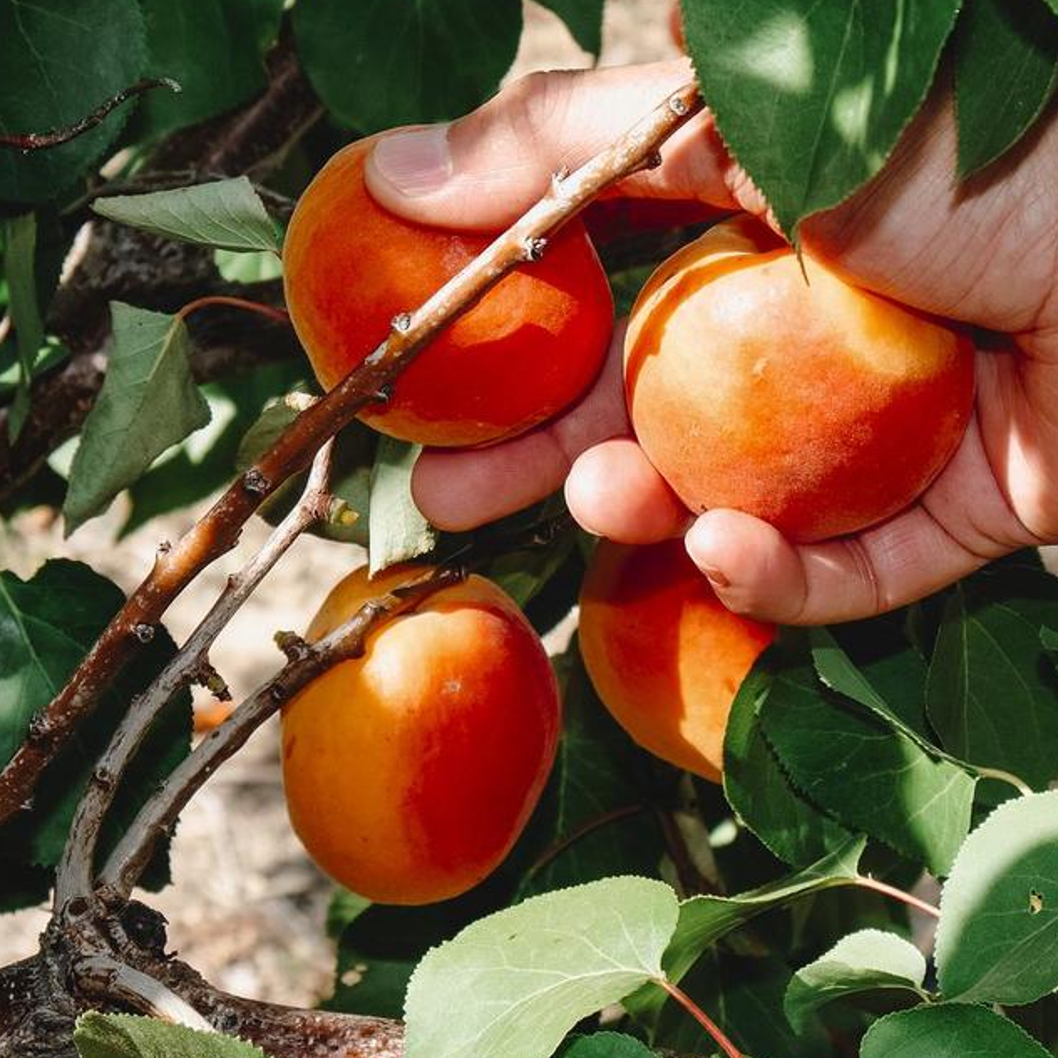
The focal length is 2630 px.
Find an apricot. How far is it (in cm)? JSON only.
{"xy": [790, 385], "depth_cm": 44.4}
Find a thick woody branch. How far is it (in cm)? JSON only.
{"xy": [230, 526], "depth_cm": 45.6}
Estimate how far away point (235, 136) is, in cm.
61.9
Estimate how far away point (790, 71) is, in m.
0.39
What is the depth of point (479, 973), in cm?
42.8
